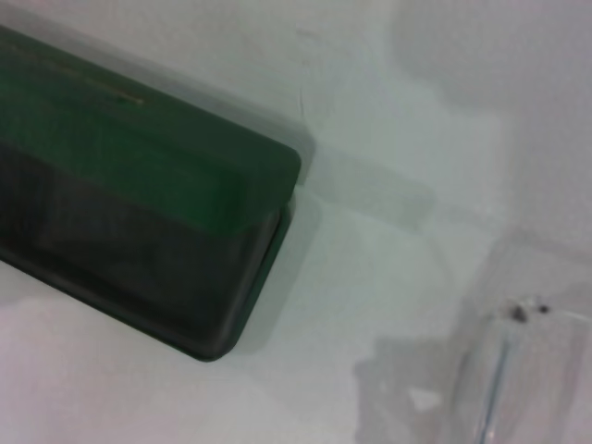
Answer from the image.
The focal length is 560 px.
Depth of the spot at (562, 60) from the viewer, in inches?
The distance from the camera to the spot at (562, 60) is 7.6 in.
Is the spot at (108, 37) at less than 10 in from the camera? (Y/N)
Y
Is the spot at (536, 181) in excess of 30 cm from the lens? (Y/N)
N
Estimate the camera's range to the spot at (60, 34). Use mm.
The camera sees the spot at (60, 34) at a depth of 219 mm.
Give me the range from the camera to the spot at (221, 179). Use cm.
Looking through the camera, the spot at (221, 179) is about 13.5 cm away.
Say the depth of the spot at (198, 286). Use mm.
The spot at (198, 286) lies at roughly 197 mm from the camera.
